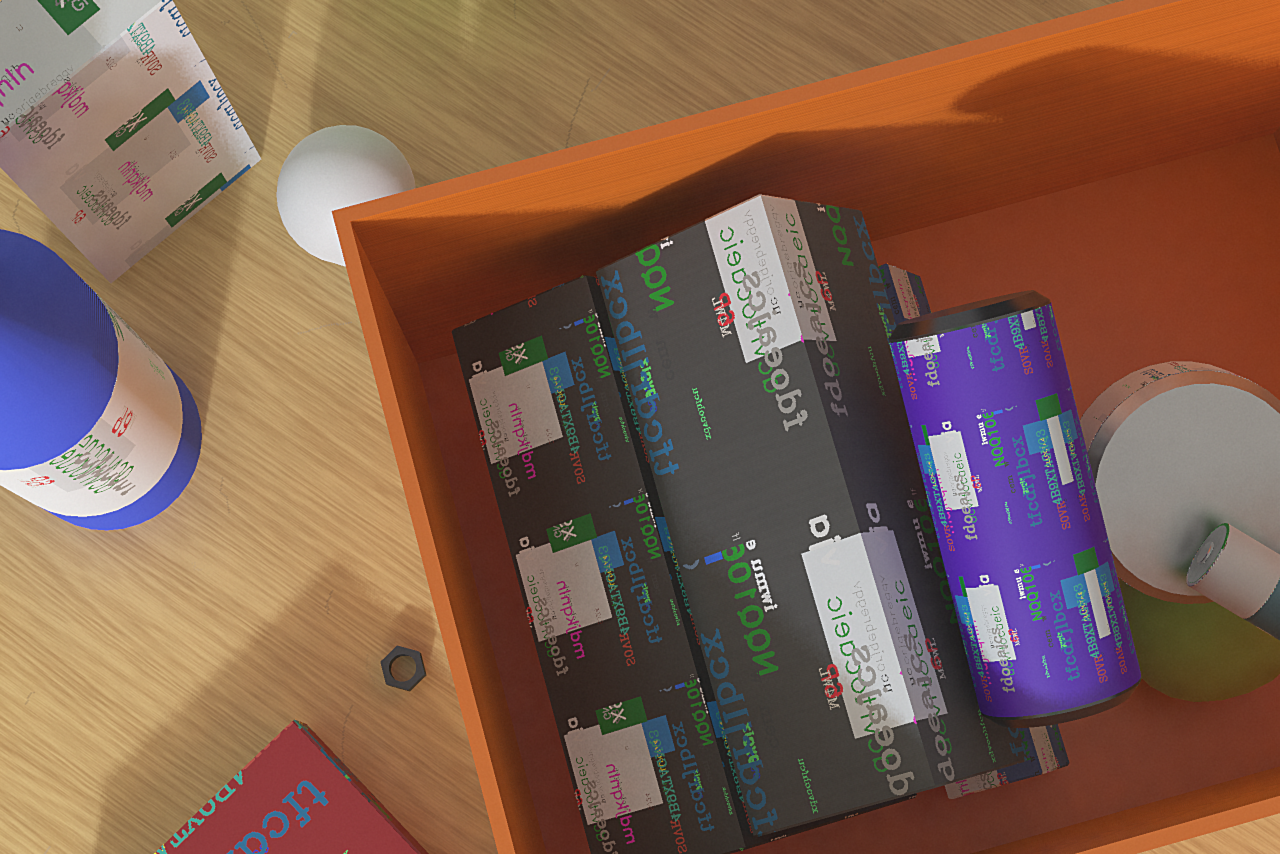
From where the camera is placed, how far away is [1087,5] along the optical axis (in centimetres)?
97.0

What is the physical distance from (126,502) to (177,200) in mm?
129

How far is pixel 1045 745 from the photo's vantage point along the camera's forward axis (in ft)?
2.85

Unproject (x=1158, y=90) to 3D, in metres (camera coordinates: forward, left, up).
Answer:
(0.839, -0.191, 0.124)

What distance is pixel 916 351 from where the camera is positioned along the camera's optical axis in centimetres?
71.9

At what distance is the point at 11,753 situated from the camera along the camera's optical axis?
35.98 inches

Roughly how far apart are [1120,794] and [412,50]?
0.42 meters

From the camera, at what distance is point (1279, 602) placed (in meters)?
0.79

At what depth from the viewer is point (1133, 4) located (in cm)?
73.8

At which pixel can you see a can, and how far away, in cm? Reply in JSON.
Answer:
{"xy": [1182, 469], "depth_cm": 81.1}

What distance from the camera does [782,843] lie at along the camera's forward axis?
90.4cm

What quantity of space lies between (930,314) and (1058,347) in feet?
0.15

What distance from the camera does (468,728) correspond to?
69.7cm

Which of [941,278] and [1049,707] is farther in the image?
[941,278]

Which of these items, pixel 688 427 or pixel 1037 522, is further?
pixel 688 427

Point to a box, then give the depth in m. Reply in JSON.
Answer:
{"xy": [799, 510], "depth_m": 0.739}

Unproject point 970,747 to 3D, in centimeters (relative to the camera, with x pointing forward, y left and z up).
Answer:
(73.8, -10.7, -10.4)

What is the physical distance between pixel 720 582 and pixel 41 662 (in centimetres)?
31.7
